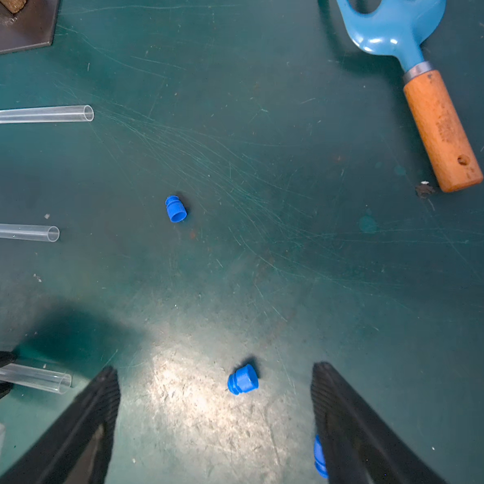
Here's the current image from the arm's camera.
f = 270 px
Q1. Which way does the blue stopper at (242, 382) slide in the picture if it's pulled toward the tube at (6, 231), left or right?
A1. Left.

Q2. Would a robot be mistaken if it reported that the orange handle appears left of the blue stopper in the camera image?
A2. Yes.

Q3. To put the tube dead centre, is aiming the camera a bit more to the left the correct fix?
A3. Yes.

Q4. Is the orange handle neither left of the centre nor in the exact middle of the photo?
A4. Yes.

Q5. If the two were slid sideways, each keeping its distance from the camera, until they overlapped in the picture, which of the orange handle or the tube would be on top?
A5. The orange handle.

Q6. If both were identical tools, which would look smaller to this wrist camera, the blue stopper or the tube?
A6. The tube.

